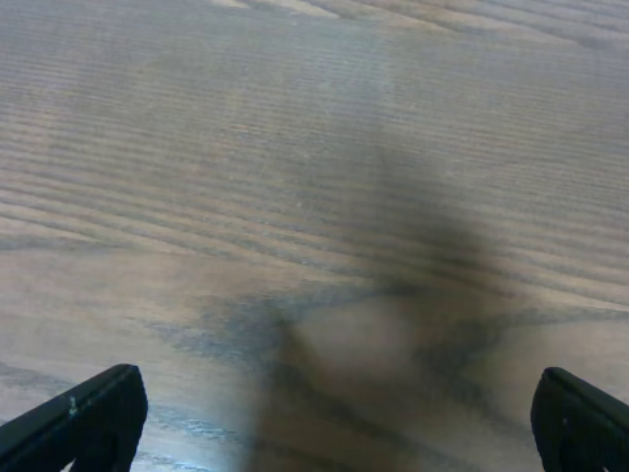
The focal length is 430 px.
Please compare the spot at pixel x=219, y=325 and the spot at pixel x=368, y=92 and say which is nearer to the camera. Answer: spot at pixel x=219, y=325
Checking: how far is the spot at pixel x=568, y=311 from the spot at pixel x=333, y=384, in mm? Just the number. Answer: 115
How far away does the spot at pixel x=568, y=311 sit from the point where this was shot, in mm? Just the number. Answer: 193
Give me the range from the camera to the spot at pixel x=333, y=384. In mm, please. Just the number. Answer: 182
